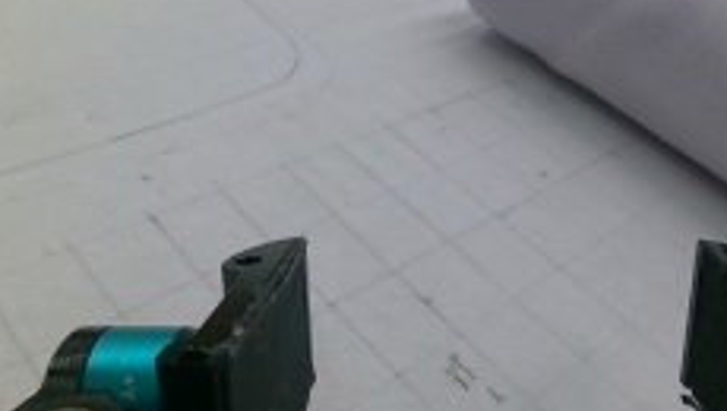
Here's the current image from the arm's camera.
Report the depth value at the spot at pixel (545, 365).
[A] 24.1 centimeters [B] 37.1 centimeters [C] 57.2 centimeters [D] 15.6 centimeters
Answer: [D] 15.6 centimeters
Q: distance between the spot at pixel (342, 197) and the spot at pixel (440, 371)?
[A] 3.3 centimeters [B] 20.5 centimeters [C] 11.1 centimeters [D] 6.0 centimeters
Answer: [D] 6.0 centimeters
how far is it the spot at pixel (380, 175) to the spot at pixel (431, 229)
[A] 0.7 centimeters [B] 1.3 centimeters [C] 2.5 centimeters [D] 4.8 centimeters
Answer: [C] 2.5 centimeters
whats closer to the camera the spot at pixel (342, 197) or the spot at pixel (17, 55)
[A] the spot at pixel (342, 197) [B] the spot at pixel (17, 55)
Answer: [A] the spot at pixel (342, 197)
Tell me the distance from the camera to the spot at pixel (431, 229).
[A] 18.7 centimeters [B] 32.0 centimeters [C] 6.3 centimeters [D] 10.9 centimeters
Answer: [A] 18.7 centimeters
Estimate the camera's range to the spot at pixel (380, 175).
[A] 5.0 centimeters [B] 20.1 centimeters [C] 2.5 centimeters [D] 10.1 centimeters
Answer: [B] 20.1 centimeters
